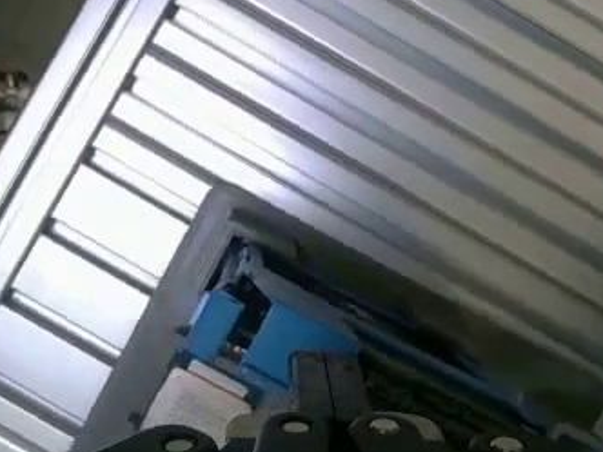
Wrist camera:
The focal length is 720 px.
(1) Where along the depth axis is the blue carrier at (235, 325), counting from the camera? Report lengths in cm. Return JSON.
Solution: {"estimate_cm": 18.7}
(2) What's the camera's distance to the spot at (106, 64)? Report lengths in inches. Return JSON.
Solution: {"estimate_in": 13.2}
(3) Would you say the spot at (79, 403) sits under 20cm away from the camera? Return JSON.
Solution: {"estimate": false}
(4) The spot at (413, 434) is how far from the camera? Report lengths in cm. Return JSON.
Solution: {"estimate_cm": 11.3}
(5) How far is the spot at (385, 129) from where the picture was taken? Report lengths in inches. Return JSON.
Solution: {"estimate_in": 13.6}
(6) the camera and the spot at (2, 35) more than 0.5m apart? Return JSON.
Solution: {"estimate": true}
